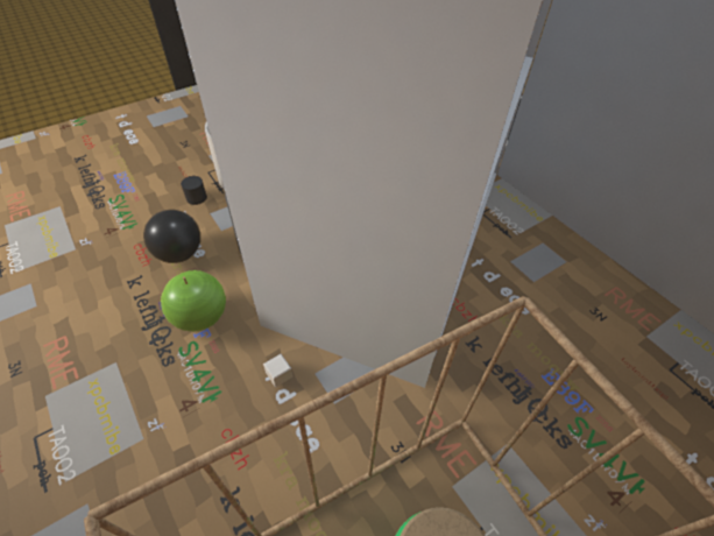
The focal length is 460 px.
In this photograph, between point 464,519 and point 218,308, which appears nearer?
point 464,519

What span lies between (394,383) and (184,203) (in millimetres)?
396

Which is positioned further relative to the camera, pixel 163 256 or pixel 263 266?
pixel 163 256

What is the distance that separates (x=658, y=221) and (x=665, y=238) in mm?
20

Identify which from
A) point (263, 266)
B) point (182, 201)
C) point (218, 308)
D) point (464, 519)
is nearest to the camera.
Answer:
point (464, 519)

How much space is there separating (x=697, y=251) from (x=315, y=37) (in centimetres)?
48.0

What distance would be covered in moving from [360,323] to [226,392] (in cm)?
16.1

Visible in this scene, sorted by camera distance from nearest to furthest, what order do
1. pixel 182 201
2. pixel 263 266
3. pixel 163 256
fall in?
pixel 263 266, pixel 163 256, pixel 182 201

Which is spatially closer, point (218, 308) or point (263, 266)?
point (263, 266)

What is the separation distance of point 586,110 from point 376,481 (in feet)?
1.54

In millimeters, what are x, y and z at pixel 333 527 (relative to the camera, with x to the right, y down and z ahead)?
(-20, 223, 392)

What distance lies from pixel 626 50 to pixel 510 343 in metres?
0.33

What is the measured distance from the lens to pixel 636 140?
50.3 centimetres

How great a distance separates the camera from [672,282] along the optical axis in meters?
0.54

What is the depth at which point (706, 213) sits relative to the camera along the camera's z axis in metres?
0.48

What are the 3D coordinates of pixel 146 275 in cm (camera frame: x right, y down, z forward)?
(-26.3, 1.0, 56.5)

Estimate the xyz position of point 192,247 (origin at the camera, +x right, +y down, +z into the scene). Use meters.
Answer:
(-0.200, -0.025, 0.553)

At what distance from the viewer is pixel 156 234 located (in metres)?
0.53

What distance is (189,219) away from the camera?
0.55 metres

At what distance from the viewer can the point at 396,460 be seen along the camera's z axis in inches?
16.65

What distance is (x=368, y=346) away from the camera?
1.509ft

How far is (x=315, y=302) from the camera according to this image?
0.44 meters

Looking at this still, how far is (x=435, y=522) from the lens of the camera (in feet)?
0.98
